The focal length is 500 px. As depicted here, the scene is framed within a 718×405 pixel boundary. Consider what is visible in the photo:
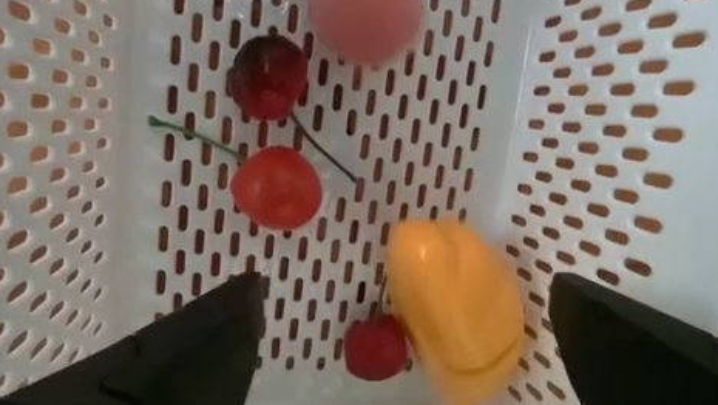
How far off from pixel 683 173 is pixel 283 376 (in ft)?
0.454

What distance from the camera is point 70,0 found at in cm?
11.3

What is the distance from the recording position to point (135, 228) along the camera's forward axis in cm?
15.5

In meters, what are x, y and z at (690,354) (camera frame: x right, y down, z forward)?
(0.046, 0.021, 0.067)

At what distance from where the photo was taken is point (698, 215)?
0.108 metres

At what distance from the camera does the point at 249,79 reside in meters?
0.145

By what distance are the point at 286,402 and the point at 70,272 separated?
87 mm

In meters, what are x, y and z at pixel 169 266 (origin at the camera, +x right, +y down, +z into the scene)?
(-0.060, 0.020, 0.160)

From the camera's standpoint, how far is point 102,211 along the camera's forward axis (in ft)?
0.466

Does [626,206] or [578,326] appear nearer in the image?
[578,326]

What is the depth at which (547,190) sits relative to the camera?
0.159 metres

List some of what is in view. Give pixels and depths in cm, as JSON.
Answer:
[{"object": "stem", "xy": [329, 156], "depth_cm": 16.4}]

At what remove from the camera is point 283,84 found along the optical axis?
0.147 meters

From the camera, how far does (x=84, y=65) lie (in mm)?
123

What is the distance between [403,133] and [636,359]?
0.354 feet

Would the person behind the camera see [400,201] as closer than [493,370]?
No

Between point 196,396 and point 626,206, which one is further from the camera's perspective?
point 626,206

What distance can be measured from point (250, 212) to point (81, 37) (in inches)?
2.46
